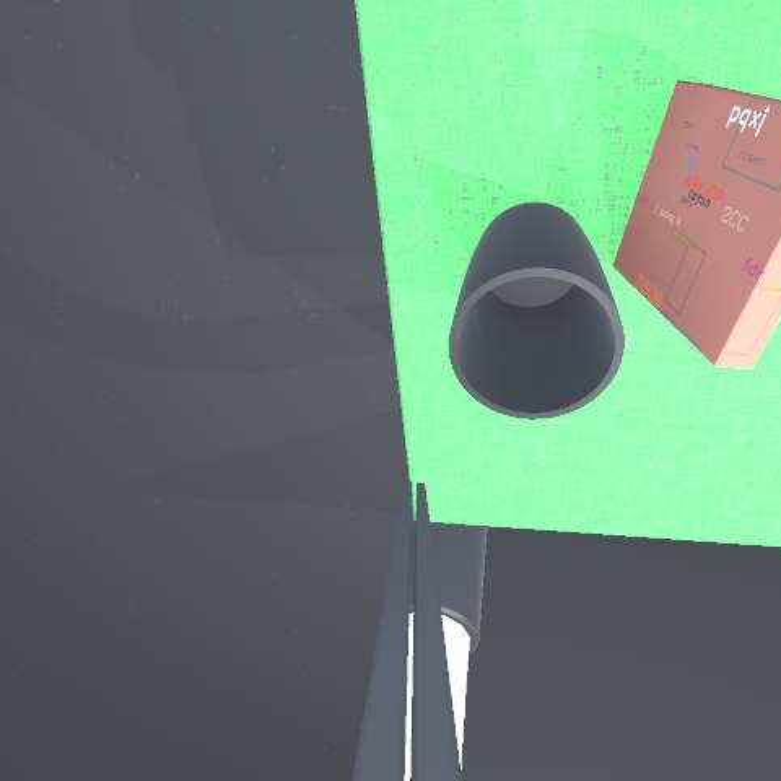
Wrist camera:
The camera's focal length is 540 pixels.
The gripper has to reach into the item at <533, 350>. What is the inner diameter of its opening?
6 cm

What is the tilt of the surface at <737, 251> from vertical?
16°

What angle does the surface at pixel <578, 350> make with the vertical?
1°

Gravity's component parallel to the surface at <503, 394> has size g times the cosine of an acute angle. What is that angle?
0°

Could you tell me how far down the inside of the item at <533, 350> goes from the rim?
10 cm

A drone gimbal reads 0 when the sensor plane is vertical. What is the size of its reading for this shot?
54°

